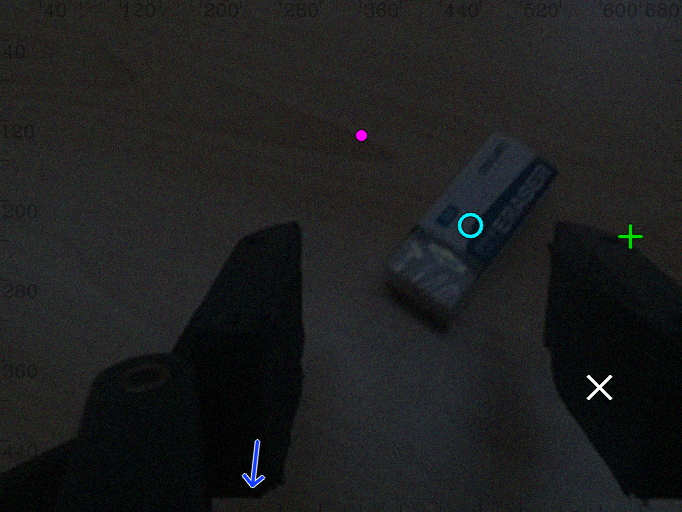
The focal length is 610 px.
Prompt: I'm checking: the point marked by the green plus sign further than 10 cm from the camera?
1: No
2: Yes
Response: 2

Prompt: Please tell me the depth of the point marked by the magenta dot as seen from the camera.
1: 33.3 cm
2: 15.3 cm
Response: 2

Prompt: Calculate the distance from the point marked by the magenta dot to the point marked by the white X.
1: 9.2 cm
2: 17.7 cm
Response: 1

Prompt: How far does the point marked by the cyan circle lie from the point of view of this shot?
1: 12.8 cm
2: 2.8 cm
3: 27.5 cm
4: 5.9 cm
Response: 1

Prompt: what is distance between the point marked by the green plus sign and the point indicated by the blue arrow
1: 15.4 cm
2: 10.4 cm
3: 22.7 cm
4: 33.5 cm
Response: 2

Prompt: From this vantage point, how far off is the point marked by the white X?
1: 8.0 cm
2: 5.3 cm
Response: 1

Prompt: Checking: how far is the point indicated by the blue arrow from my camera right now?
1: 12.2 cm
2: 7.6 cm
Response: 2

